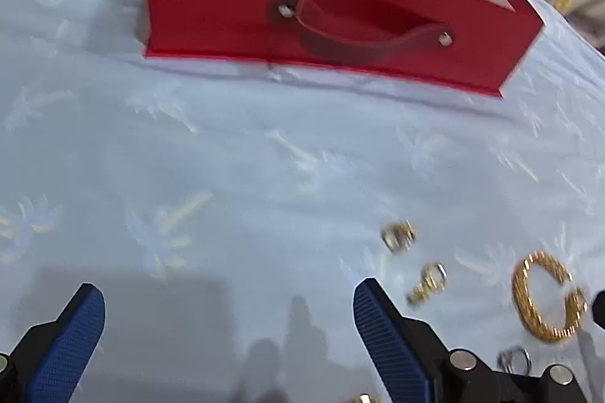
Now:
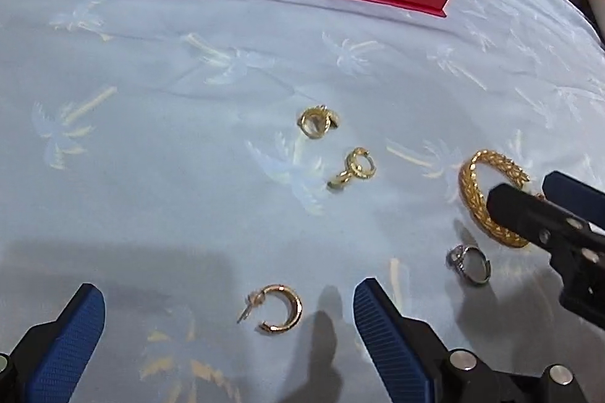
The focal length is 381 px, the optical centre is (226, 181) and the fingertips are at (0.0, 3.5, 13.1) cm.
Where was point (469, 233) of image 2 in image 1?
[517, 335]
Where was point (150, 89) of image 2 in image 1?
[244, 197]
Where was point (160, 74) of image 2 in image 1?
[252, 178]
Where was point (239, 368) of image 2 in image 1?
out of view
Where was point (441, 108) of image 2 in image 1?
[500, 208]
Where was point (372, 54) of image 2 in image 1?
[441, 150]
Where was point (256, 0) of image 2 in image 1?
[334, 90]
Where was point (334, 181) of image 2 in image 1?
[412, 296]
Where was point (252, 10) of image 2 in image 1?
[332, 103]
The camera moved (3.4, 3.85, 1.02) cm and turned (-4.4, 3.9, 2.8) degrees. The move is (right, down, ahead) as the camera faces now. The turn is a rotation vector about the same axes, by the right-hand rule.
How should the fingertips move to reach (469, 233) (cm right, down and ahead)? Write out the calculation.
In image 1: (517, 335)
Lens distortion: too large to triangulate
Estimated depth ≈ 15.5 cm
Right of the camera ≈ 11.7 cm
Down from the camera ≈ 2.5 cm
From the fingertips = (right, down, depth) − fingertips = (11.7, 2.5, 15.5) − (0.0, 3.5, 13.1) = (11.7, -1.0, 2.4) cm
Between the fingers? no
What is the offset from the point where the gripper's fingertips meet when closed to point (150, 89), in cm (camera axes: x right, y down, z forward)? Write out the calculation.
In image 1: (244, 197)
Lens distortion: small
Without the rotation = (244, 197) rotated by (4.4, -3.9, -2.8) degrees = (218, 167)
Shift in y = 167 − 89 = 78 px
Pixels from centre = 167 − 181 = -14 px
Depth = (focal length × move down − pixels from centre × move ahead) ÷ shift = (381 × 3.85 − (-14) × 1.02) ÷ 78 = (1466.85 − (-14.28)) ÷ 78 = 1481.13 ÷ 78 = 19.0 cm
Right of the camera ≈ -3.9 cm
Down from the camera ≈ -4.7 cm
From the fingertips = (right, down, depth) − fingertips = (-3.9, -4.7, 19.0) − (0.0, 3.5, 13.1) = (-3.9, -8.2, 5.9) cm
Between the fingers? no
